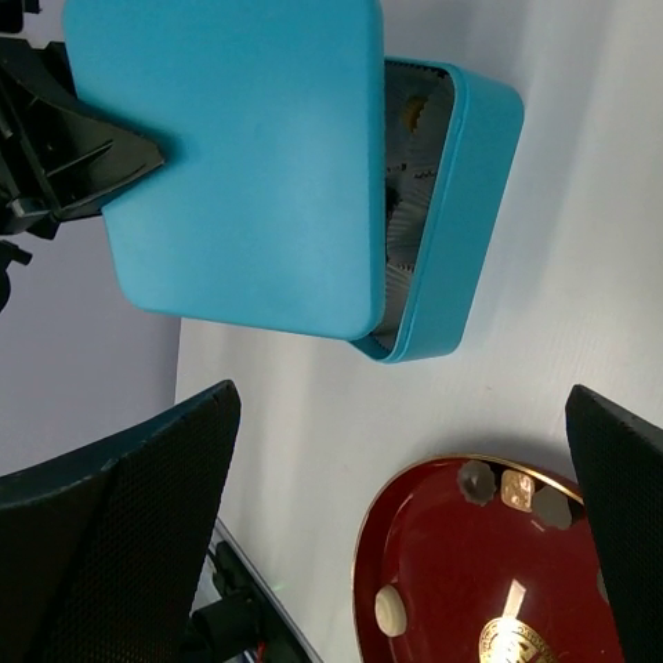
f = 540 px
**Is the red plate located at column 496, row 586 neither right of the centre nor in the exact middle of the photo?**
no

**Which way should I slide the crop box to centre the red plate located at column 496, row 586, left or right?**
right

